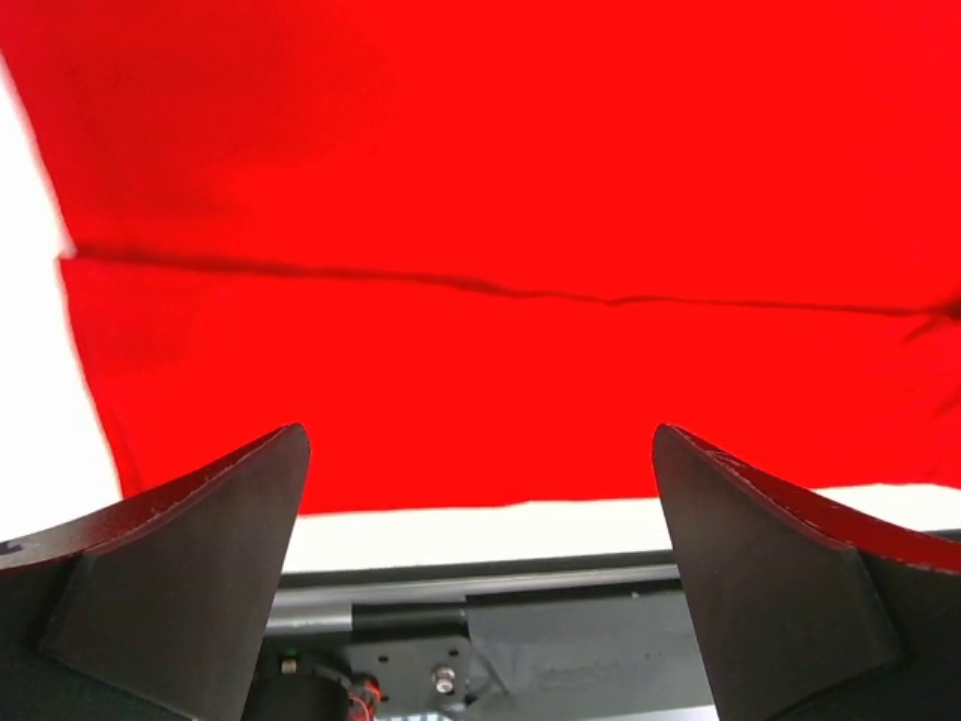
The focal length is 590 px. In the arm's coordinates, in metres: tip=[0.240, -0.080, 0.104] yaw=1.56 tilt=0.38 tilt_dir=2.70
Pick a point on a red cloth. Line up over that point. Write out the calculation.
Red cloth: at (742, 153)
Where the gripper would land: (429, 304)
Error right in the image ≈ 0.119 m
Error up in the image ≈ 0.053 m
Image right, in the arm's axes = (cos(yaw), sin(yaw)) = (cos(1.56), sin(1.56)) = (0.011, 1.000)
Image up, in the arm's axes = (-sin(yaw), cos(yaw)) = (-1.000, 0.011)
Move = error right · image right + error up · image up = 0.119 · (0.011, 1.000) + 0.053 · (-1.000, 0.011) = (-0.052, 0.120) m
Goal = tip + move = (0.240, -0.080) + (-0.052, 0.120) = (0.188, 0.040) m
Distance to move = √((-0.052)² + 0.120²) = 0.131 m
Lined up before moving (within 0.02 m)? 0.131 ≥ 0.02, so no
